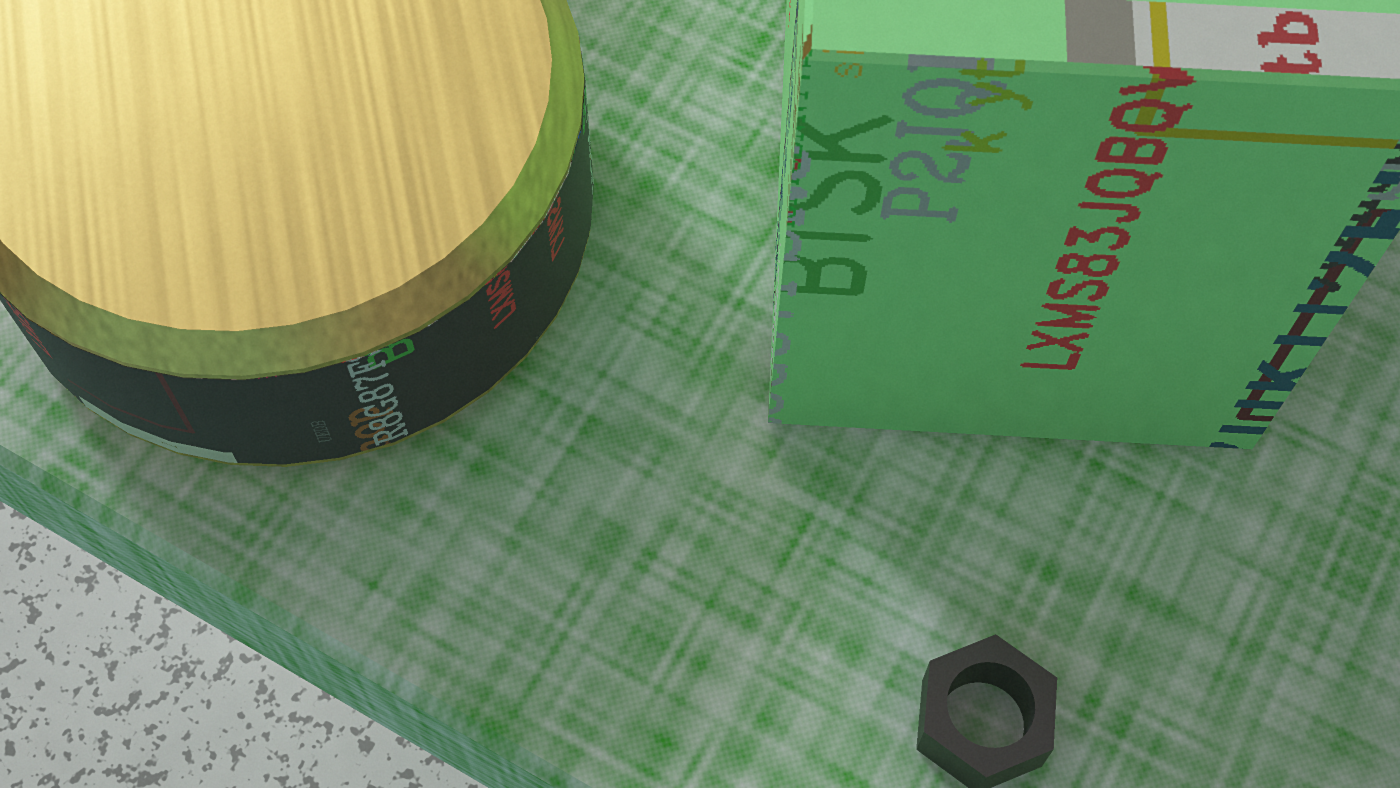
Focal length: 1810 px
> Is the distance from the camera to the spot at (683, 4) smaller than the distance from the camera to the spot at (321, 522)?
no
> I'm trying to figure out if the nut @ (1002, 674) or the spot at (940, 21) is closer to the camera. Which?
spot at (940, 21)
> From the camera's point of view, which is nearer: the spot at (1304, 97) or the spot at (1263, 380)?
spot at (1304, 97)
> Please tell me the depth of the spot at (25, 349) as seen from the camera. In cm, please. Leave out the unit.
25.6
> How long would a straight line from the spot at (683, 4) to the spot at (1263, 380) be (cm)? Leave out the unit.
10.9
